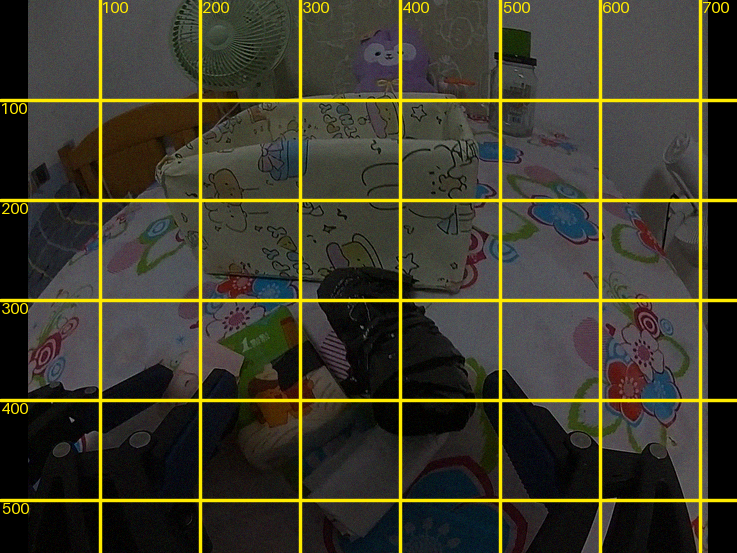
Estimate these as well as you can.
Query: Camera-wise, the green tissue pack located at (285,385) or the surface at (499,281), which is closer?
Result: The green tissue pack located at (285,385).
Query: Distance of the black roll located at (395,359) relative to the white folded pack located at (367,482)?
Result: 5.1 cm.
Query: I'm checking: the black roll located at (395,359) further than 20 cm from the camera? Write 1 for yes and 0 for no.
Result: 0
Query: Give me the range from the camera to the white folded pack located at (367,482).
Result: 10.3 cm.
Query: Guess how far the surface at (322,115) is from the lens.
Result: 26.7 cm.
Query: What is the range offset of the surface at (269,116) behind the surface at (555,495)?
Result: 22.1 cm.
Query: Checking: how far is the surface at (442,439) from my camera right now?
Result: 12.0 cm.
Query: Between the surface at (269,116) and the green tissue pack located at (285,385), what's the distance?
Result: 26.0 cm.
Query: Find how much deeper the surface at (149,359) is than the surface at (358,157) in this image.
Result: 2.8 cm.
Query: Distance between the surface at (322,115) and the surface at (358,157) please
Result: 16.0 cm.
